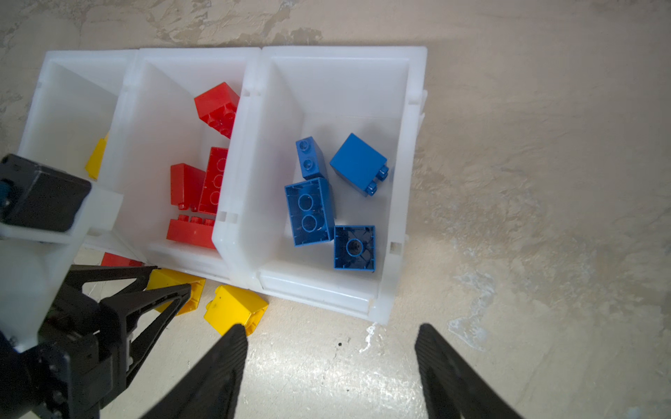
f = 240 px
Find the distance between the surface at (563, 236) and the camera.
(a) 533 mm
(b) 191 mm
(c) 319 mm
(b) 191 mm
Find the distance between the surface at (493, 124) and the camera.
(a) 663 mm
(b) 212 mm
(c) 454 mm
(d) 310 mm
(b) 212 mm
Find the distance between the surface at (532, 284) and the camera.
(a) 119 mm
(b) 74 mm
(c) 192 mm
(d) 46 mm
(c) 192 mm
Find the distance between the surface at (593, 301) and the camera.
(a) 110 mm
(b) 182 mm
(b) 182 mm
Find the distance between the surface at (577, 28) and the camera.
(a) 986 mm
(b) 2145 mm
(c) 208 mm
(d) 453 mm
(c) 208 mm
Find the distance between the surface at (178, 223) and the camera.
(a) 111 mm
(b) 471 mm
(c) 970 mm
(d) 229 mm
(d) 229 mm
